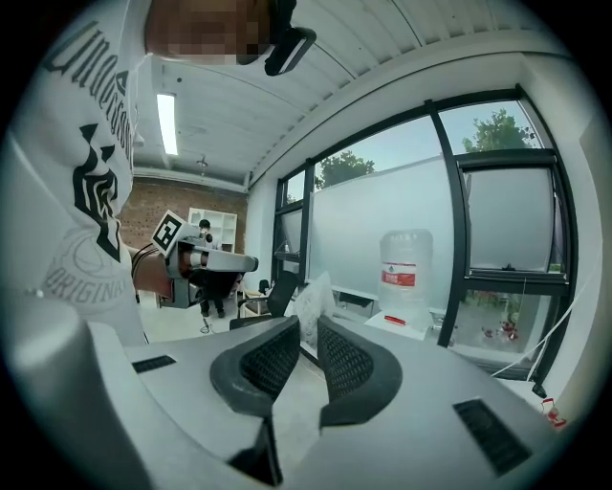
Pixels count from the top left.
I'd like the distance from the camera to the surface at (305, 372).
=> That's 116.8 cm.
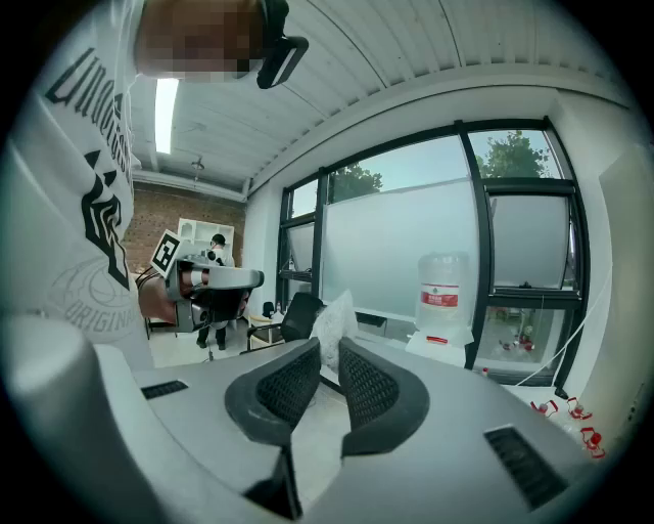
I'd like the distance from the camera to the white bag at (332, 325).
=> That's 10.7 cm.
